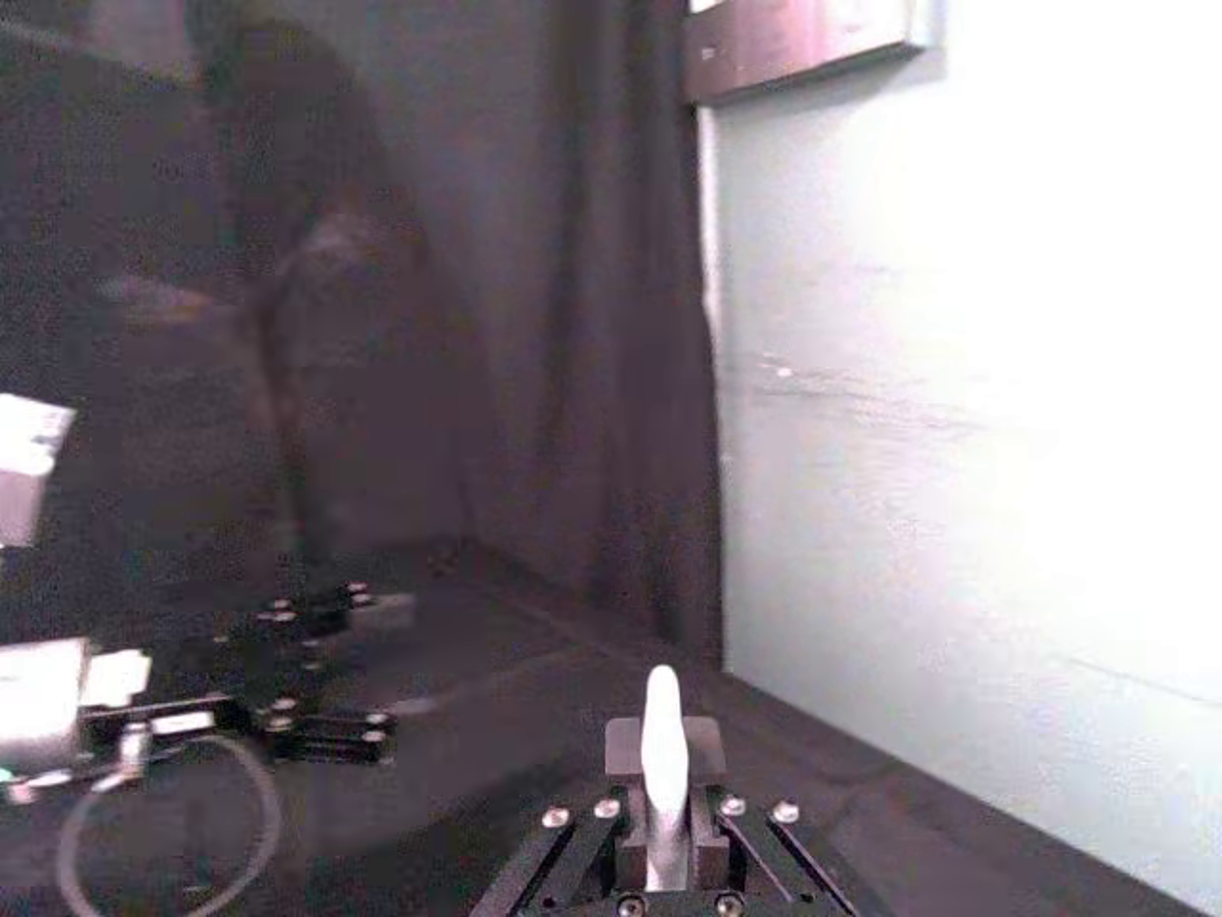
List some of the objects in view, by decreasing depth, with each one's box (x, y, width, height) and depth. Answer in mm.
1. black curtain: [233, 0, 487, 661], 808 mm
2. metal box: [684, 0, 254, 103], 761 mm

